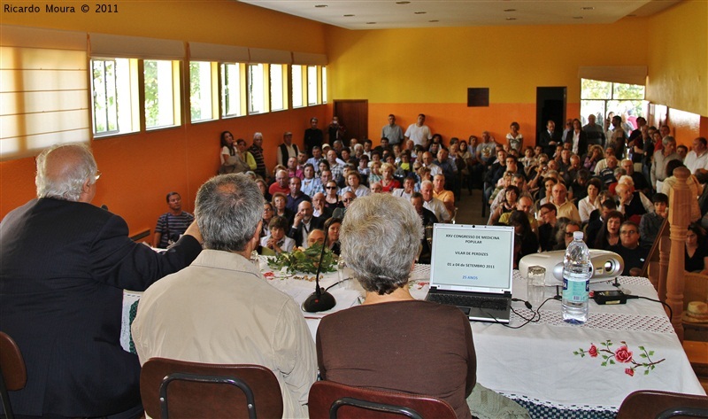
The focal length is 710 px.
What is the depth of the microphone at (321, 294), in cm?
261.5
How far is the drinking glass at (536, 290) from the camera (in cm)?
272.9
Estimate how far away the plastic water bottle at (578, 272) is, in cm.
248.6
